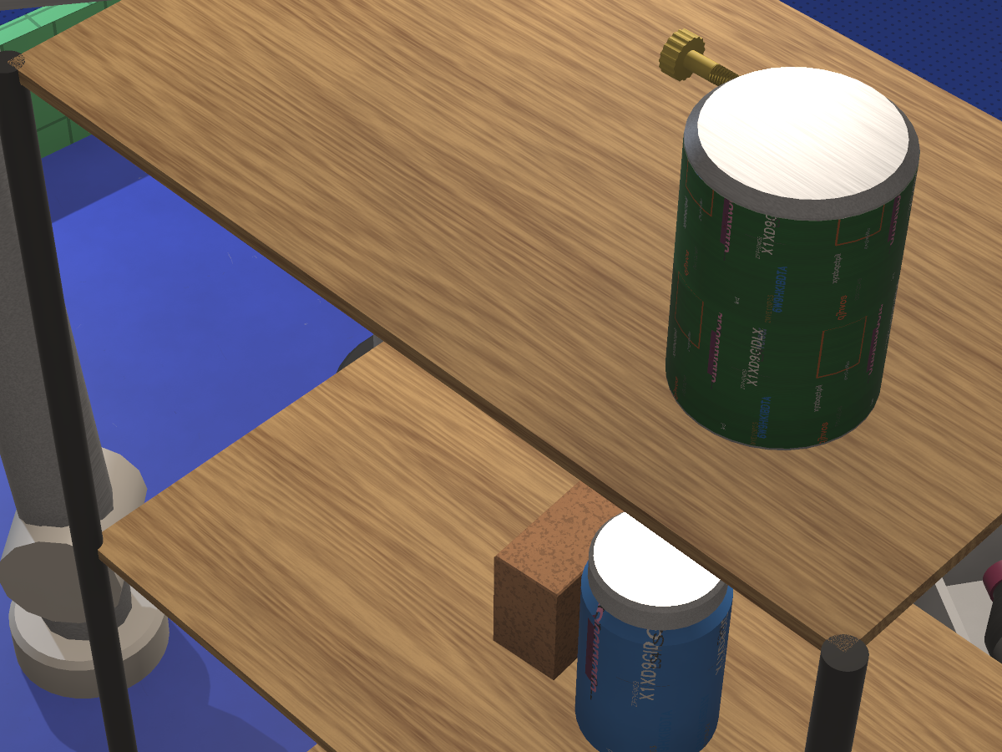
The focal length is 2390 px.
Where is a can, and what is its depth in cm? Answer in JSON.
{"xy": [787, 256], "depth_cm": 73.7}
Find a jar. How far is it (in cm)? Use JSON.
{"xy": [649, 643], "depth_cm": 99.4}
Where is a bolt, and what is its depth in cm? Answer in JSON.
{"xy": [690, 59], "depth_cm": 93.5}
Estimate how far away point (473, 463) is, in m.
1.192
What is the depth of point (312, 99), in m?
0.935
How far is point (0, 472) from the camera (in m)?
1.586
